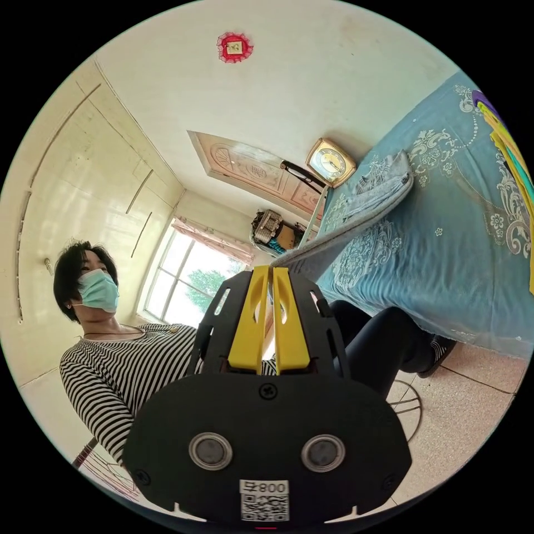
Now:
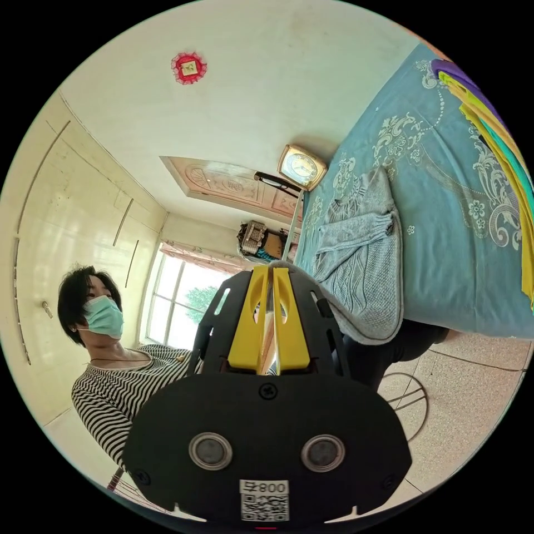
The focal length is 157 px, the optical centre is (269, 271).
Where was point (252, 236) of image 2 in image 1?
[267, 225]
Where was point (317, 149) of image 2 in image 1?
[349, 148]
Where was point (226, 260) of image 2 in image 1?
[236, 245]
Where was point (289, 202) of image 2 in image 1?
[310, 196]
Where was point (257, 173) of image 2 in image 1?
[284, 162]
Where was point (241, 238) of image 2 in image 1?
[255, 226]
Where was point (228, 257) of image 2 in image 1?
[239, 242]
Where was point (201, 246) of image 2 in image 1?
[213, 227]
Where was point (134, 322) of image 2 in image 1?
[135, 293]
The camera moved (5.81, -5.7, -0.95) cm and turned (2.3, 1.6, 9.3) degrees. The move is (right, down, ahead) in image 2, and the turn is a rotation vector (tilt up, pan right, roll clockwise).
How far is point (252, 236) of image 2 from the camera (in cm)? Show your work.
Match in image 1: (267, 225)
Lens distortion: small
Without the rotation = (267, 225) rotated by (-2.3, -1.6, -9.3) degrees = (256, 233)
Disparity in x = 256 - 252 = 4 px, too small to triangulate
Depth by eye ≈ 253.6 cm
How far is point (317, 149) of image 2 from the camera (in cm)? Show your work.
Match in image 1: (349, 148)
Lens distortion: too large to triangulate
Depth by eye ≈ 88.6 cm
